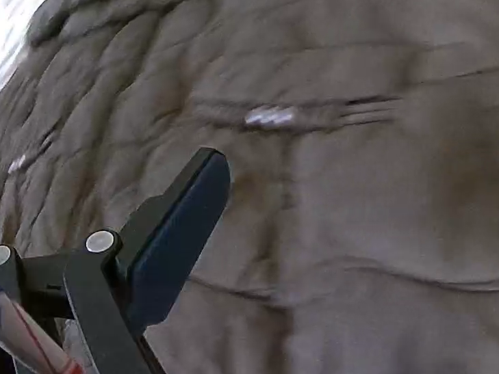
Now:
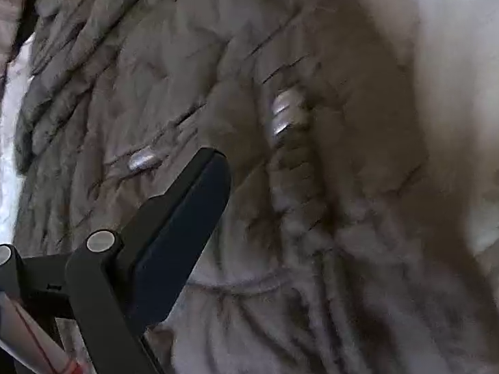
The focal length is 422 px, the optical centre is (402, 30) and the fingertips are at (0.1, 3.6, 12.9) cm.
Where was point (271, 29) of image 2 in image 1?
[495, 62]
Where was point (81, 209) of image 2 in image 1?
[136, 130]
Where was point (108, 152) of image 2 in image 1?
[204, 87]
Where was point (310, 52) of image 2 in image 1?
out of view
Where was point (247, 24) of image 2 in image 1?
[460, 45]
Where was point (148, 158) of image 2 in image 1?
[282, 120]
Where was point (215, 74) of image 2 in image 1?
[407, 74]
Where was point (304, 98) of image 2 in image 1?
out of view
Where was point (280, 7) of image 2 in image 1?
out of view
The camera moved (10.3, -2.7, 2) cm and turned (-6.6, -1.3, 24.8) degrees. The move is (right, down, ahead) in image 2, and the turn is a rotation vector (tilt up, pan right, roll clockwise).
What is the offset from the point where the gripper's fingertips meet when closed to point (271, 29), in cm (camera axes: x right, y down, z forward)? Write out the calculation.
Match in image 1: (495, 62)
Lens distortion: small
Corrected for the turn = (495, 62) rotated by (6.6, 1.3, -24.8) degrees = (500, -30)
Disparity in x = 500 - 271 = 229 px
Pixels from centre = 500 - 402 = 98 px
Depth = (focal length * move right - pixels from centre * move ahead) / disparity = (422 * 10.3 - 98 * 2) / 229 = (4346.6 - 196) / 229 = 4150.6 / 229 = 18.1 cm
Right of the camera: about -5.8 cm
Down from the camera: about 0.0 cm
From the fingertips = (right, down, depth) - fingertips = (-5.8, 0.0, 18.1) - (0.1, 3.6, 12.9) = (-5.9, -3.6, 5.2) cm
Would closing now pinch that exact spot? no
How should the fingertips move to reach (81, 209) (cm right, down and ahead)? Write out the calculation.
Match in image 1: (136, 130)
Lens distortion: too large to triangulate
Depth by eye: about 21.2 cm
Right of the camera: about -22.6 cm
Down from the camera: about 12.6 cm
From the fingertips = (right, down, depth) - fingertips = (-22.6, 12.6, 21.2) - (0.1, 3.6, 12.9) = (-22.7, 9.0, 8.3) cm
Would closing now pinch that exact spot? no
